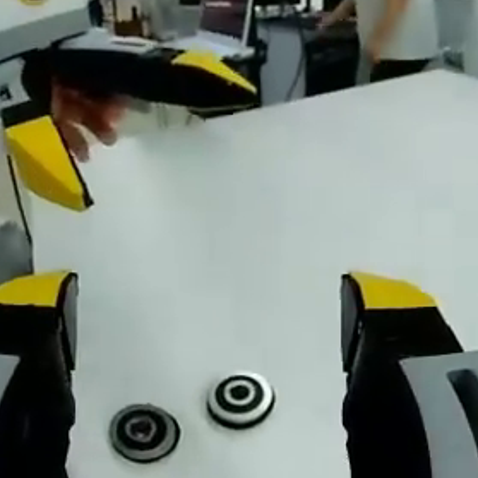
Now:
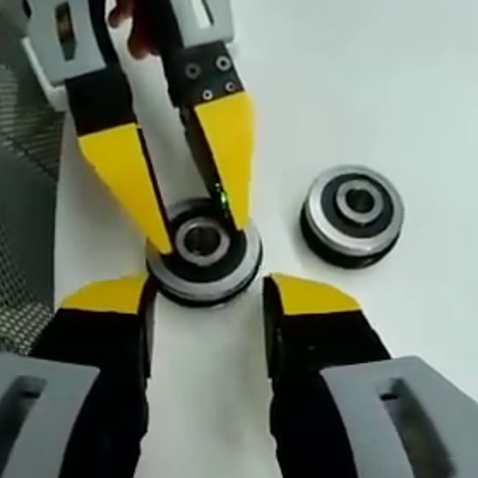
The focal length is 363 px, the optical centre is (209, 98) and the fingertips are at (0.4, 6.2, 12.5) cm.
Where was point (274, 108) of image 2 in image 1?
[182, 309]
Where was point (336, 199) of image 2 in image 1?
[224, 393]
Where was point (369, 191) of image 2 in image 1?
[246, 385]
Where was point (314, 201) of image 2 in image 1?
[211, 395]
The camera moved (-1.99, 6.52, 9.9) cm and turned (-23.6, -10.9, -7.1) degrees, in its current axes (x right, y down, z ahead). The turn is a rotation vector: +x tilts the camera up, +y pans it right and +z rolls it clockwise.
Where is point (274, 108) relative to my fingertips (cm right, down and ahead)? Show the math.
Match in image 1: (182, 309)
Lens distortion: too large to triangulate
Estimated depth ≈ 20.6 cm
Right of the camera = (x − centre x) × depth / focal length = (274 − 209) × 20.6 / 363 = 3.7 cm
Down from the camera = (y − centre y) × depth / focal length = (108 − 98) × 20.6 / 363 = 0.6 cm
From the fingertips = (right, down, depth) − fingertips = (3.7, 0.6, 20.6) − (0.4, 6.2, 12.5) = (3.3, -5.6, 8.1) cm
Between the fingers? no
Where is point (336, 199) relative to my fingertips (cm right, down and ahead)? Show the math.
Match in image 1: (224, 393)
Lens distortion: too large to triangulate
Estimated depth ≈ 13.3 cm
Right of the camera ≈ 5.0 cm
Down from the camera ≈ 4.0 cm
From the fingertips = (right, down, depth) − fingertips = (5.0, 4.0, 13.3) − (0.4, 6.2, 12.5) = (4.6, -2.2, 0.8) cm
Between the fingers? no
